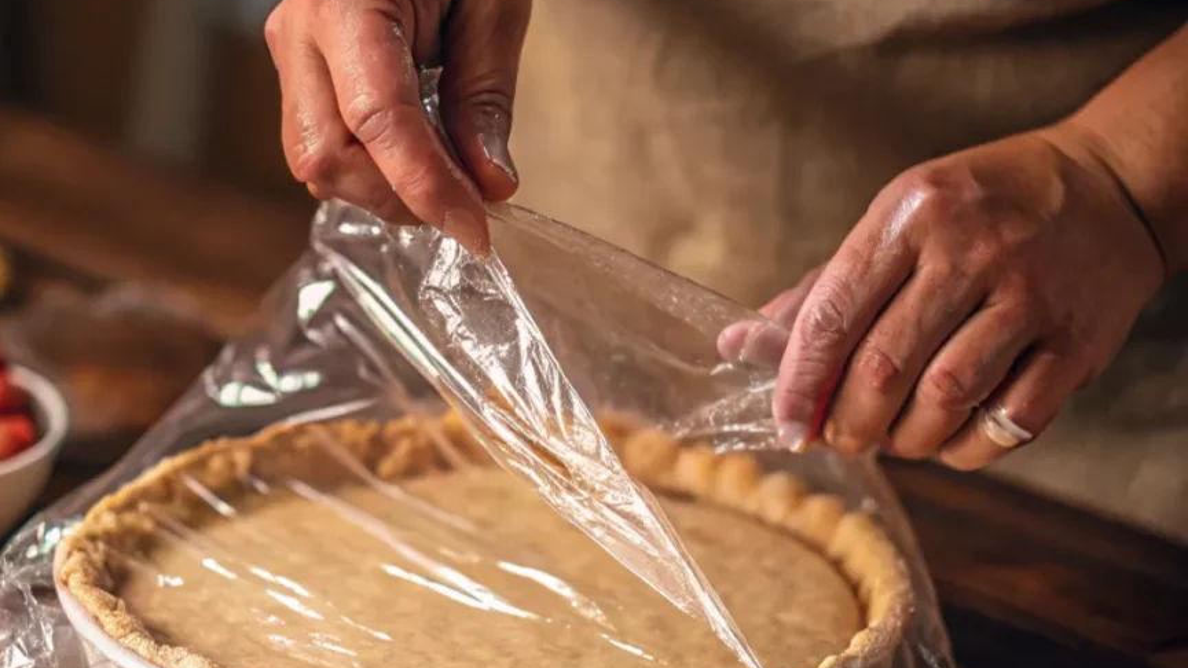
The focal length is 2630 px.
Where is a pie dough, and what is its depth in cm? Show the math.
Location: (465, 577)
Edge pixels: (57, 562), (908, 598)
Size in the image = √((908 − 57)² + (598 − 562)²) = 852 px
Actual size ≈ 26.8 cm
Depth = focal length × actual size / size in the image = 2630 × 26.8 / 852 = 82.7 cm
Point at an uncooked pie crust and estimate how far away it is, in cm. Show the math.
Location: (472, 472)
Edge pixels: (63, 542), (908, 584)
Size in the image = √((908 − 63)² + (584 − 542)²) = 846 px
Actual size ≈ 28.3 cm
Depth = focal length × actual size / size in the image = 2630 × 28.3 / 846 = 88.0 cm
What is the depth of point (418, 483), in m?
0.911
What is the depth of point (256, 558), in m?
0.839
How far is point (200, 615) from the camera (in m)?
0.798
